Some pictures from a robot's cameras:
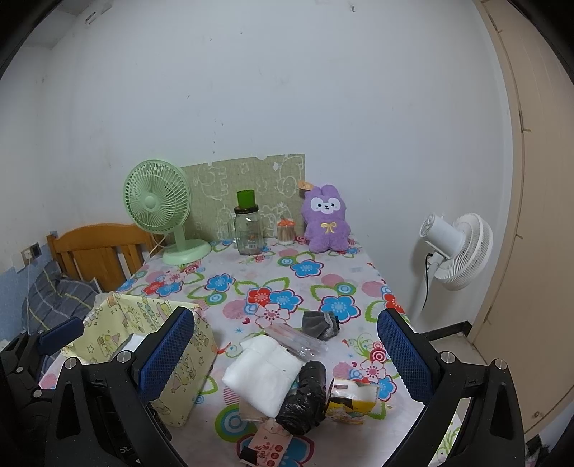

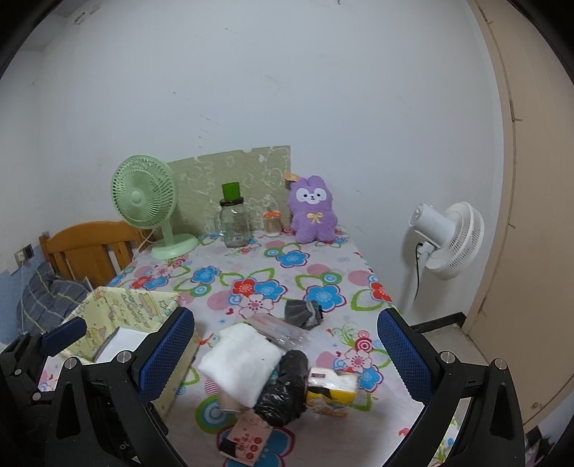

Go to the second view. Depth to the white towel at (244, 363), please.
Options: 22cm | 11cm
22cm
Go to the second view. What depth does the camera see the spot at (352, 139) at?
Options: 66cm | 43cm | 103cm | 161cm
66cm
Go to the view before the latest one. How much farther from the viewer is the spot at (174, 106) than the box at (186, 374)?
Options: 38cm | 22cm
38cm
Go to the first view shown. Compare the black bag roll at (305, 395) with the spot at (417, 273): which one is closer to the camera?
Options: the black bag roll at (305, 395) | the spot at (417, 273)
the black bag roll at (305, 395)
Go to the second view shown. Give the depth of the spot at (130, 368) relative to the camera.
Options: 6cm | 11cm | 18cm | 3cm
6cm
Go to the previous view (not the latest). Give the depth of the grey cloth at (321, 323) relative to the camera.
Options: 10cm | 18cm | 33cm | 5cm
33cm
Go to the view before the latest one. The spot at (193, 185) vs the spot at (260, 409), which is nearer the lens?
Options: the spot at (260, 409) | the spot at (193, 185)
the spot at (260, 409)
